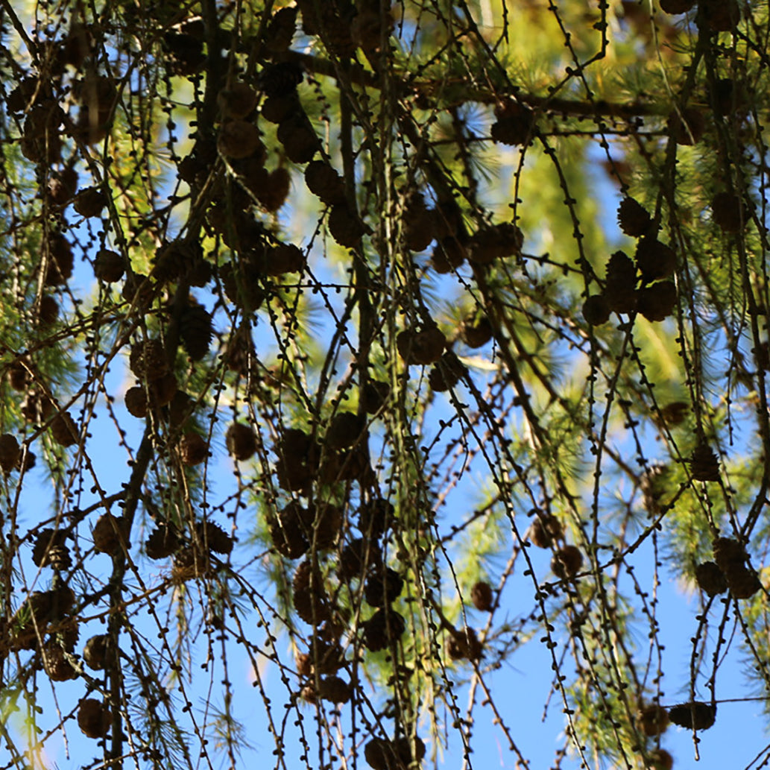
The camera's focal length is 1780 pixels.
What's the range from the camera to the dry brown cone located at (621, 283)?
90.0 centimetres
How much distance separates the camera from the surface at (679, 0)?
94.6 centimetres
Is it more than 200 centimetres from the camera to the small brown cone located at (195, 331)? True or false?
false
